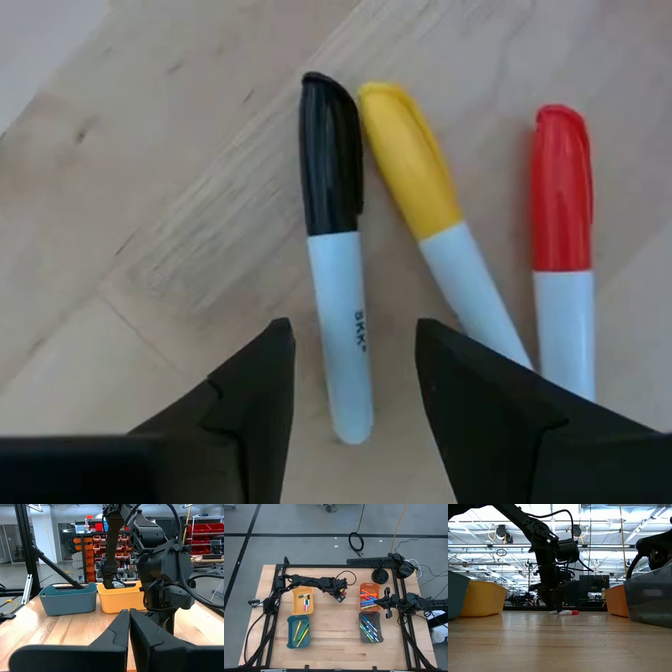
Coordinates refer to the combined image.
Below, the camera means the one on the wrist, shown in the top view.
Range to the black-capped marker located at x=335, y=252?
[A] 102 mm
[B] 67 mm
[A] 102 mm
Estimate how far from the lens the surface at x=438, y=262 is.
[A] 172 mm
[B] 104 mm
[B] 104 mm
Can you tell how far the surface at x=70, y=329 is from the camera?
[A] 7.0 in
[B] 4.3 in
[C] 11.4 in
[B] 4.3 in
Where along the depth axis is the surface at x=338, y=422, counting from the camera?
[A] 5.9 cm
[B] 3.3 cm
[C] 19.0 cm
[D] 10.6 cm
[D] 10.6 cm
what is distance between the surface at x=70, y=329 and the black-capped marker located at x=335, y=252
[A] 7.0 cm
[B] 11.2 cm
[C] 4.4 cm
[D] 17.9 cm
[A] 7.0 cm
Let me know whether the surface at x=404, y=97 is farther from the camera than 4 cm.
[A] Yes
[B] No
[A] Yes
